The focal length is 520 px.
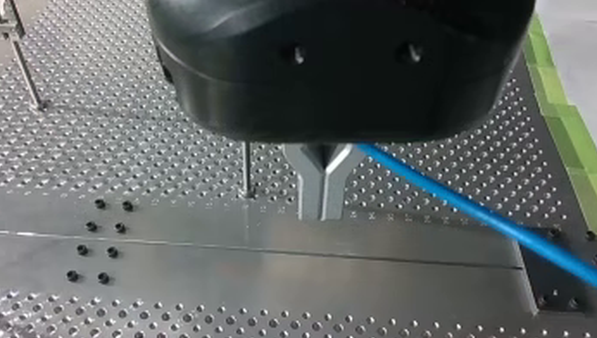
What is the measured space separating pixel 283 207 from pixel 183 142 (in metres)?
0.158

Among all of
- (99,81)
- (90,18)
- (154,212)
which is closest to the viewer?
(154,212)

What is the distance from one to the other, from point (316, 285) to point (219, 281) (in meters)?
0.095

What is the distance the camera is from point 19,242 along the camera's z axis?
0.529m

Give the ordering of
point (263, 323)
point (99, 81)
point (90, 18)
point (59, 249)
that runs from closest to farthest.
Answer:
point (263, 323) < point (59, 249) < point (99, 81) < point (90, 18)

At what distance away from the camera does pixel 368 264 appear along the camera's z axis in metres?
0.533

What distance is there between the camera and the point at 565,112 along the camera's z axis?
2.375 ft

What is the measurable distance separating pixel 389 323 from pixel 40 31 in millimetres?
656

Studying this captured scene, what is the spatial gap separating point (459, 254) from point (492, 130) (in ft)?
0.677

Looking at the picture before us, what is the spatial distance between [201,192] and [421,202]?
0.248 metres

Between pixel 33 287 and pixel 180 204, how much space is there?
16.5cm

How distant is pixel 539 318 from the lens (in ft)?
1.652

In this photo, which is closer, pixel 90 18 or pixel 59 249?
pixel 59 249

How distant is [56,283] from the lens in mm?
500

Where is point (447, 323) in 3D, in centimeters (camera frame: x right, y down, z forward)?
(13.9, 14.4, 49.3)

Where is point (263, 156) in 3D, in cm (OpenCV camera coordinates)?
(-4.3, -1.6, 63.2)

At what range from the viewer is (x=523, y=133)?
678mm

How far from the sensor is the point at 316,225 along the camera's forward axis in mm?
565

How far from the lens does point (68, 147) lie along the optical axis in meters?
0.624

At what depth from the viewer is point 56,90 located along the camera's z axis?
694mm

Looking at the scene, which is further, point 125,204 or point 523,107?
point 523,107

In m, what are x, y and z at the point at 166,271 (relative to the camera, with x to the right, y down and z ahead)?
(-0.131, 0.102, 0.516)

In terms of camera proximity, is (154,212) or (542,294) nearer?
(542,294)
